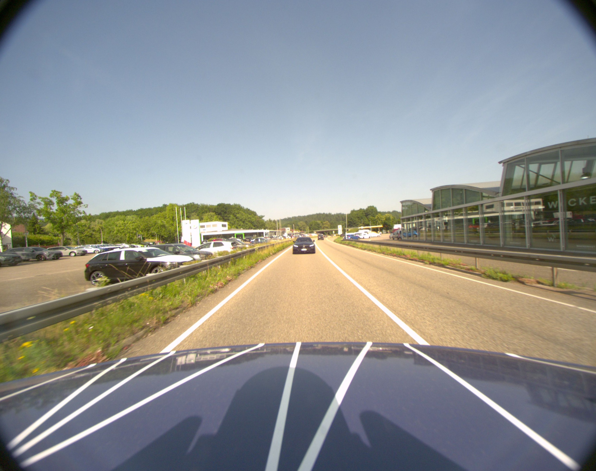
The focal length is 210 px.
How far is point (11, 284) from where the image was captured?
34.1 feet

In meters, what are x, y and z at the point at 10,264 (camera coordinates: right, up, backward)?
(-24.72, -2.29, -17.93)

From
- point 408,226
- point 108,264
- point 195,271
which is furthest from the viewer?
point 408,226

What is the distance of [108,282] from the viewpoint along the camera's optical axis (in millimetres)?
8479

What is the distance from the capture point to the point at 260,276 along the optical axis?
893 cm

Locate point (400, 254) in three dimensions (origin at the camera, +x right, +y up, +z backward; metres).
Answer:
(6.49, -1.07, -13.47)

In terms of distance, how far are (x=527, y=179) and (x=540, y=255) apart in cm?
545

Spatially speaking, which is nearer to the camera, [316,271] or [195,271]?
[195,271]

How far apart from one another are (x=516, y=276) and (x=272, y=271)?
9465mm

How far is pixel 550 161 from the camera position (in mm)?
12796

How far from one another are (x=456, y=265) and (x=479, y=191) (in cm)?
1382

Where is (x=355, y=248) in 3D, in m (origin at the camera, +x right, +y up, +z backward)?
(6.30, -1.19, -23.27)

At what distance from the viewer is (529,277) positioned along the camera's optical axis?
6.95m

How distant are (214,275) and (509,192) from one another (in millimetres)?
21254

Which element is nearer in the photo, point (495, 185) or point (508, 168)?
point (508, 168)

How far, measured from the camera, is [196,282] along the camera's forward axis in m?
6.61

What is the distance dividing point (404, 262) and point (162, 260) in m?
12.0

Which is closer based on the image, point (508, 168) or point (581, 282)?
point (581, 282)

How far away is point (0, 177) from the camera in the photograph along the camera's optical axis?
997 inches

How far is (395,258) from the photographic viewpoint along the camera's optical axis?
13.5m

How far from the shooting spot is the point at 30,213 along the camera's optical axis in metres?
26.7

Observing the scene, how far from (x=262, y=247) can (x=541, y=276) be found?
48.2 feet

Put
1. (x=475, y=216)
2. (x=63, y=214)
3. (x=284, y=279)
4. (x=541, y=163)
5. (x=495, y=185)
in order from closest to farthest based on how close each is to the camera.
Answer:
(x=284, y=279), (x=541, y=163), (x=495, y=185), (x=475, y=216), (x=63, y=214)
